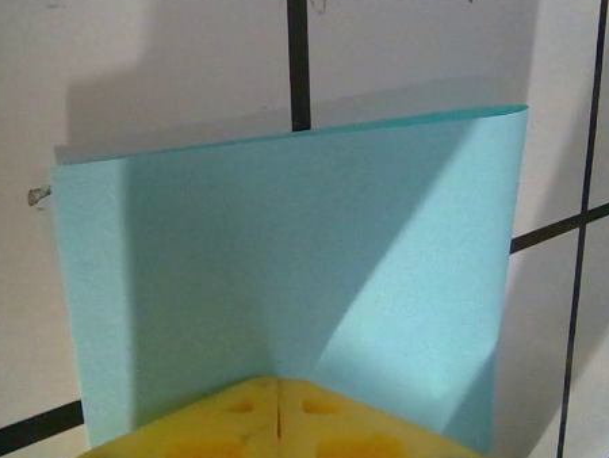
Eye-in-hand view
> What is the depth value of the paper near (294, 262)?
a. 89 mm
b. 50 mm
a. 89 mm
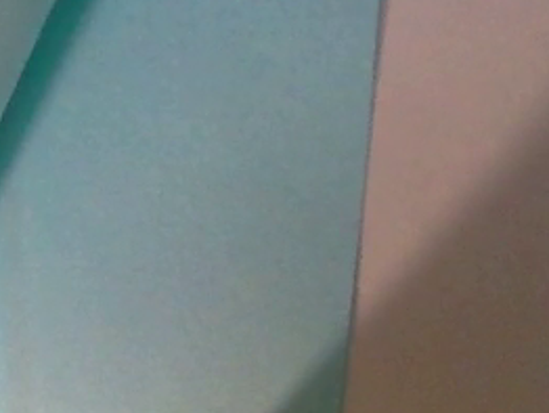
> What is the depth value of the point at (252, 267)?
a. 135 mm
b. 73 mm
b. 73 mm
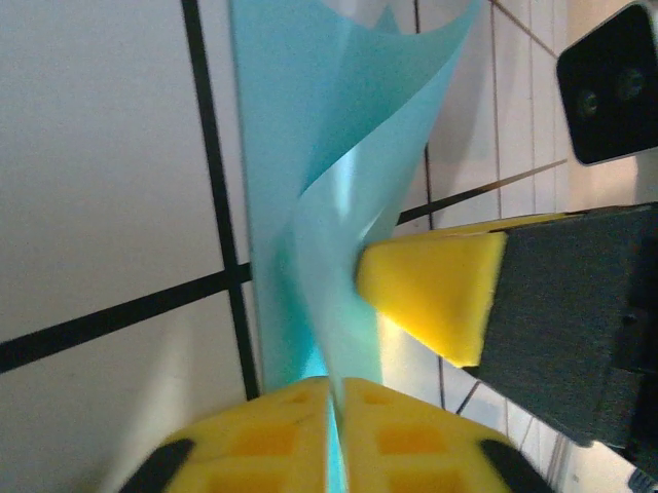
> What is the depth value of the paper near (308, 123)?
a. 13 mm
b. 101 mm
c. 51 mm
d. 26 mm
b. 101 mm
